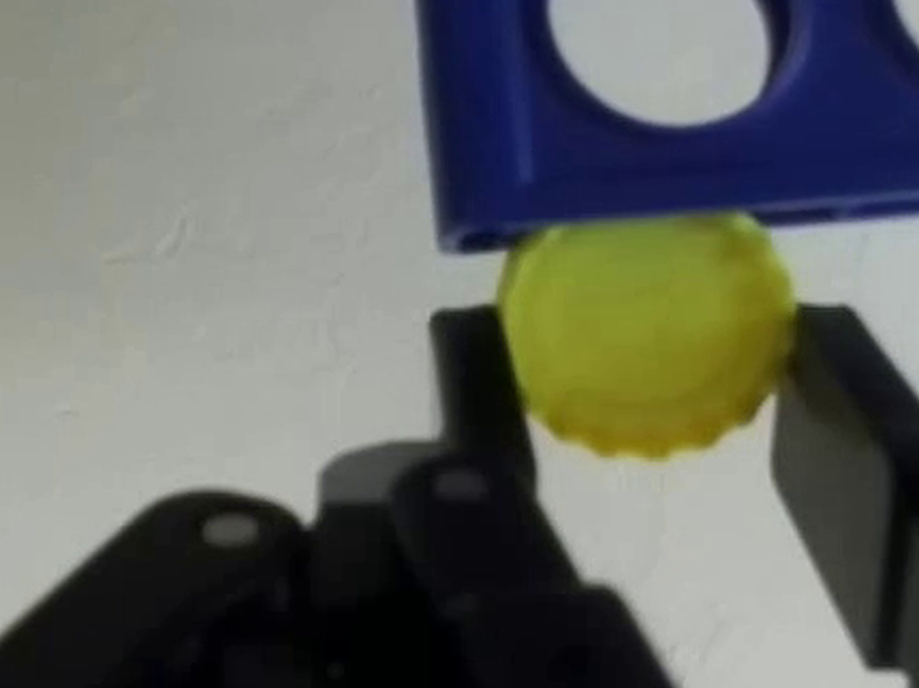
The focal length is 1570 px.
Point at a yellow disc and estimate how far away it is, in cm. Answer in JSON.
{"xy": [650, 304], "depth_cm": 15.6}
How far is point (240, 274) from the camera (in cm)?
36.5
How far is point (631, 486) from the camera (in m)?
0.37
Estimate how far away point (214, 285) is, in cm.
36.4
